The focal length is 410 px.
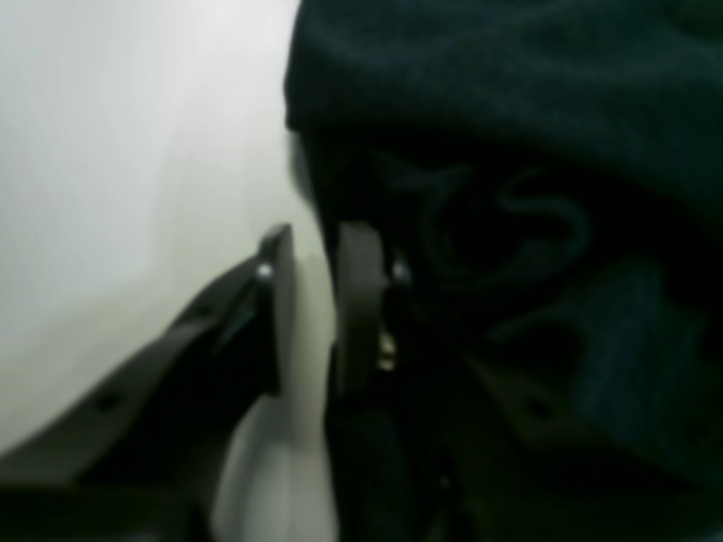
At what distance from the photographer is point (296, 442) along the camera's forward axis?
0.119 meters

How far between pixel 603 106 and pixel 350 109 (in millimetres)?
68

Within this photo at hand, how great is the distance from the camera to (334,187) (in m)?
0.113

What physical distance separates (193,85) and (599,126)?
116 millimetres

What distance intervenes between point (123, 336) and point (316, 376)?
58 millimetres

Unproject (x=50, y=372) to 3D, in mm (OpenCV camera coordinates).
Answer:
(-91, 30, 110)

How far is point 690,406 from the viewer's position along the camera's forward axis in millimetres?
123

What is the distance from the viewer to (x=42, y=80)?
0.378 feet

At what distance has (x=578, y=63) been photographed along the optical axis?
0.121 m

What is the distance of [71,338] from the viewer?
112 millimetres

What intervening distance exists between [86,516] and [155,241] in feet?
0.303

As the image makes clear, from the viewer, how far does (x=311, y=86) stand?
4.35 inches

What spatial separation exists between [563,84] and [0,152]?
0.538 feet

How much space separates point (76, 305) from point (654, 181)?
0.540 ft

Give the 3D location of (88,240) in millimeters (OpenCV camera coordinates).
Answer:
(-82, -9, 114)

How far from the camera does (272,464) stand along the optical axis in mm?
118

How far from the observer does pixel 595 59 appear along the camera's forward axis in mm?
123

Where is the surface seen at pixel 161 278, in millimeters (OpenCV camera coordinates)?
(-60, 2, 117)
